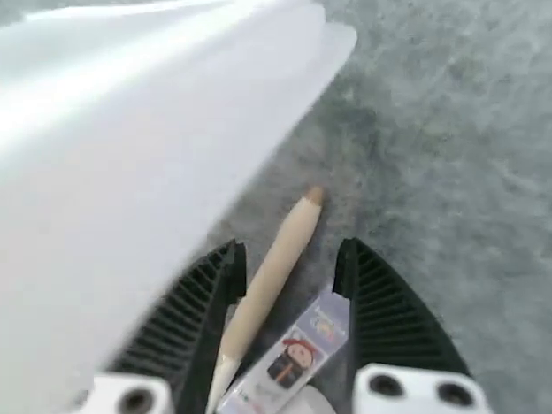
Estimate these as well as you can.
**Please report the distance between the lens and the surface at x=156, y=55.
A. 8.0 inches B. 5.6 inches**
B

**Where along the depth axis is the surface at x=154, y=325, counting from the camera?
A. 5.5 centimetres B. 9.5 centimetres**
B

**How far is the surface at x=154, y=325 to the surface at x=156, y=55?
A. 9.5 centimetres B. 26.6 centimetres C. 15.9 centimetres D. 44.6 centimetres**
A

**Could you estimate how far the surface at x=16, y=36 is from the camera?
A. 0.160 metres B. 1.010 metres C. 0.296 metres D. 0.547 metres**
A

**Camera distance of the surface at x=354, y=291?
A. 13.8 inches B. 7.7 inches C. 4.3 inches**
C

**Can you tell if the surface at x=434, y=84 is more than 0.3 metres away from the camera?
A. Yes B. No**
B

